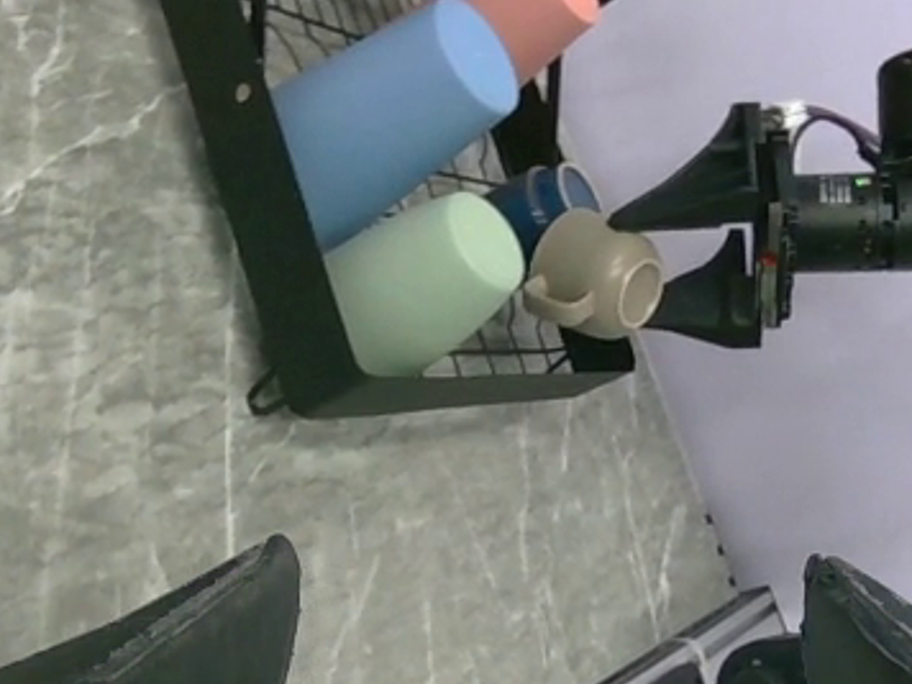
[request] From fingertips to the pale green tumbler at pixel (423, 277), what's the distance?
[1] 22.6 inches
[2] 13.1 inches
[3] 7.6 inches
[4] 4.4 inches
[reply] [2]
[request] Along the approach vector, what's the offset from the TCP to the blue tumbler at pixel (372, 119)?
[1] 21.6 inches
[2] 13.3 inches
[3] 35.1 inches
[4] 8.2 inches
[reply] [2]
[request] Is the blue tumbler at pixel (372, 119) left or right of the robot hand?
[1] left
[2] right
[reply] [1]
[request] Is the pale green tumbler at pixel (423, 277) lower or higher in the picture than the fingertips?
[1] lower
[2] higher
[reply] [2]
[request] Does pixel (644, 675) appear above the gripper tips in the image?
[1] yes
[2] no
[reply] [2]
